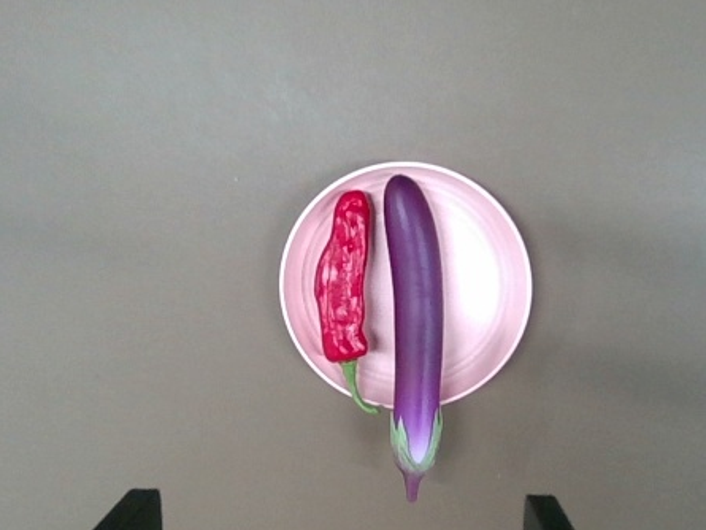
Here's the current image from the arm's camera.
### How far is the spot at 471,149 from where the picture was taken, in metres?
about 0.483 metres

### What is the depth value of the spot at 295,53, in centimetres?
about 49.3 centimetres

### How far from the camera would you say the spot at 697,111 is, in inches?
about 17.9 inches

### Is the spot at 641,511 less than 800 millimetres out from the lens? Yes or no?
yes

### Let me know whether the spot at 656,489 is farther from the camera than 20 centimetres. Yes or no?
yes

